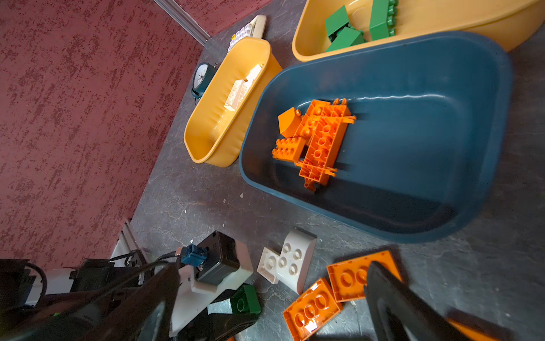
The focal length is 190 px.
Query: From where the fingers are now, what move reaches the green brick located at column 385, row 22? Give all three directions.
(1) left: 5 inches / up: 5 inches / forward: 8 inches
(2) right: 5 inches / up: 5 inches / forward: 8 inches
(3) right: 5 inches / down: 5 inches / forward: 8 inches
(4) left: 5 inches / down: 5 inches / forward: 8 inches
Result: (2)
Query: Along the approach axis only, how far from the fingertips to the yellow tray located at column 216, row 127?
(1) 16 inches
(2) 30 inches
(3) 5 inches
(4) 8 inches
Result: (1)
Query: I need to line up with the yellow tray located at column 216, row 127. How far sideways?
(1) left: 5 inches
(2) right: 5 inches
Result: (1)
